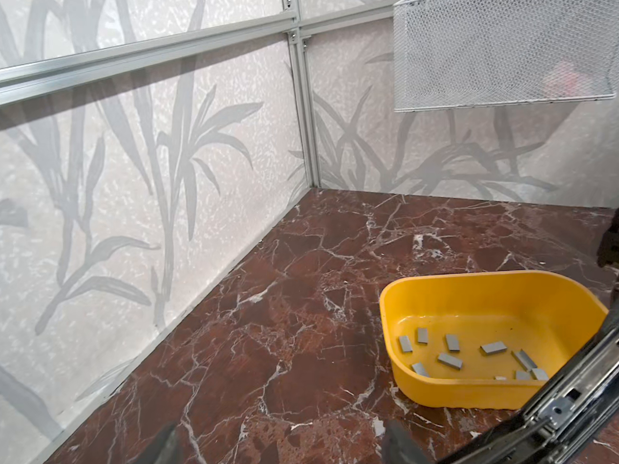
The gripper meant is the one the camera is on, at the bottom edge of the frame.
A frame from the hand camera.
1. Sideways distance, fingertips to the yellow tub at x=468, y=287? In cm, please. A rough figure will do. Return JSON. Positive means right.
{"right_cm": 27}
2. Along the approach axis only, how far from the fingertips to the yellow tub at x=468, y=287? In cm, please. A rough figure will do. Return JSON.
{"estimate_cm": 32}
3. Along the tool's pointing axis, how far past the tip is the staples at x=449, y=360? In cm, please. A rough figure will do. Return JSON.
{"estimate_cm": 25}
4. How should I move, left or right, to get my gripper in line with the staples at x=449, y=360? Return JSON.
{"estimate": "right"}
